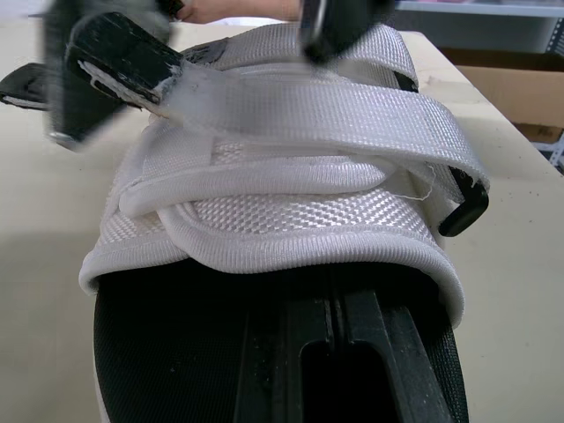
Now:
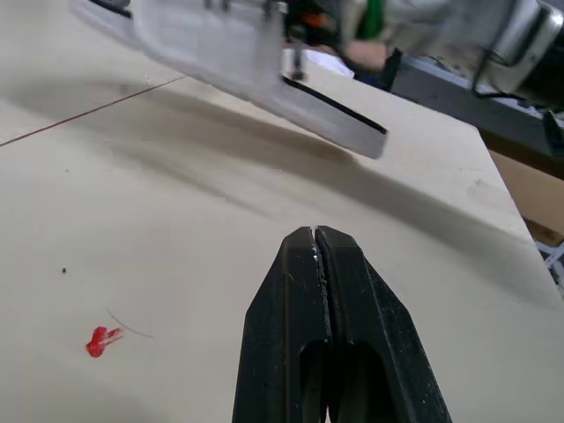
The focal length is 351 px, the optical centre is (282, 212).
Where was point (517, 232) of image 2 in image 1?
[490, 118]
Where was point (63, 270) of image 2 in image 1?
out of view
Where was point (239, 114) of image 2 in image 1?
hidden
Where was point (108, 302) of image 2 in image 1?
out of view
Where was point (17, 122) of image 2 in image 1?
out of view
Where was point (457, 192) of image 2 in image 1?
hidden
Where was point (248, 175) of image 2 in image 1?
[110, 150]
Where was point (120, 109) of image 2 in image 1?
out of view
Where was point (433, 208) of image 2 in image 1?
hidden
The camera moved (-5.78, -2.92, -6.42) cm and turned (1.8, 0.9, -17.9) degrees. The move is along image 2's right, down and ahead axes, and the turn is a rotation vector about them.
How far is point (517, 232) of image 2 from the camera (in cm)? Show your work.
Same point in image 1: (490, 118)
Lens distortion: small
Corrected for the turn = (490, 118) rotated by (-1.8, -0.9, 17.9) degrees = (498, 197)
Parallax in y = 197 - 232 = -35 px
Pixels from centre = 197 - 212 = -15 px
Depth = (focal length × move down - pixels from centre × move ahead) / parallax = (351 × (-2.92) - (-15) × (-6.42)) / (-35) = (-1024.92 - 96.3) / (-35) = -1121.22 / (-35) = 32.0 cm
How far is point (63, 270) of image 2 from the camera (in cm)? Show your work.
Same point in image 1: out of view, so can't triangulate
Estimated depth ≈ 15.1 cm
